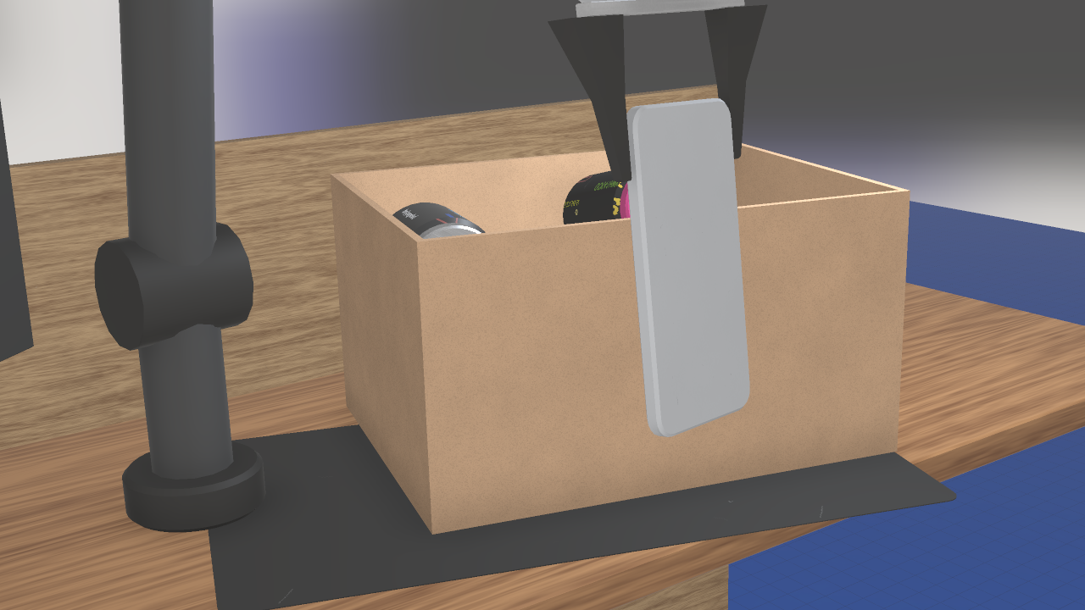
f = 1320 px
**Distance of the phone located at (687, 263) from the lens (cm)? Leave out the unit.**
57.7

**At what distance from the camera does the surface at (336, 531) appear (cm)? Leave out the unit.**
97.8

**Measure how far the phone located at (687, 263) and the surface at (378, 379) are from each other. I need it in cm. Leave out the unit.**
55.2

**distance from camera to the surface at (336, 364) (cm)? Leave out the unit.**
154.3

